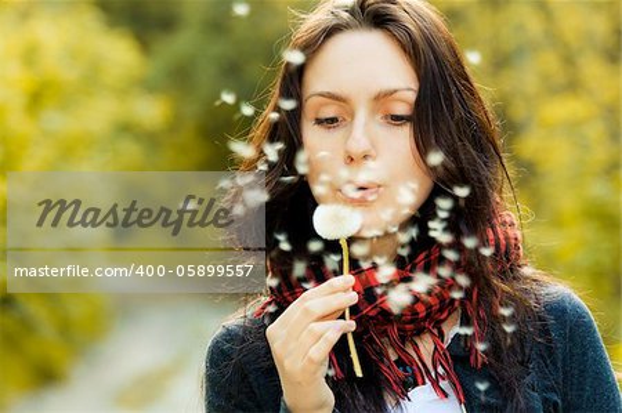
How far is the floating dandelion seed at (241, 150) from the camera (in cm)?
241.4
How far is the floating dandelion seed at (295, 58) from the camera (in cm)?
230.0
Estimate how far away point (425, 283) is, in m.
2.286
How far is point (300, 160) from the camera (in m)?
2.312
